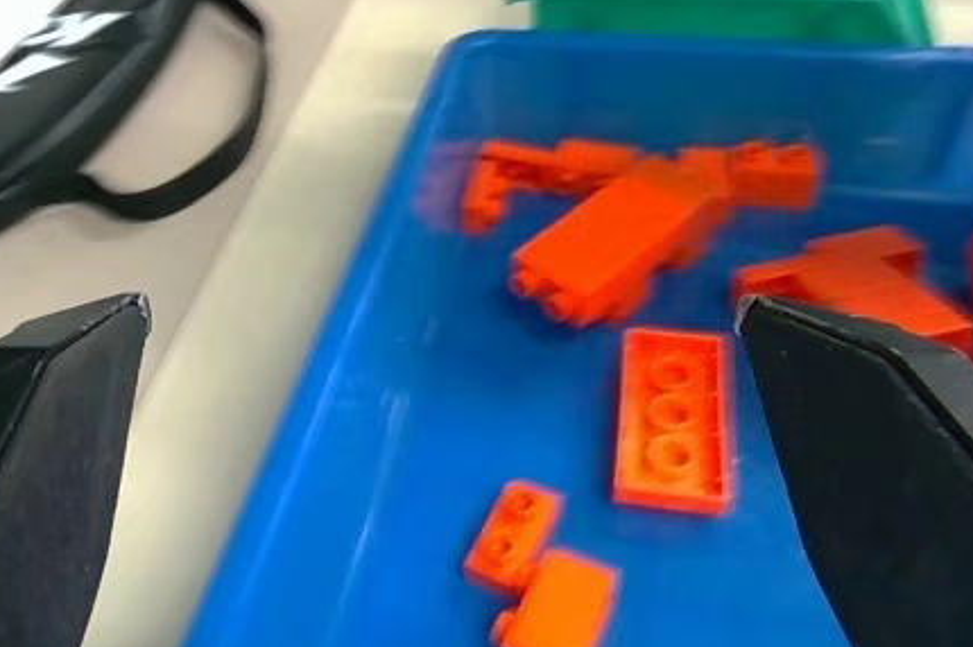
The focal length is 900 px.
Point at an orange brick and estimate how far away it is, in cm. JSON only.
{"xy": [546, 639], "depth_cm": 20.6}
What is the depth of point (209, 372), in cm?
30.1
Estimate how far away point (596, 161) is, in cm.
33.5
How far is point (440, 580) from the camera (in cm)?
23.4
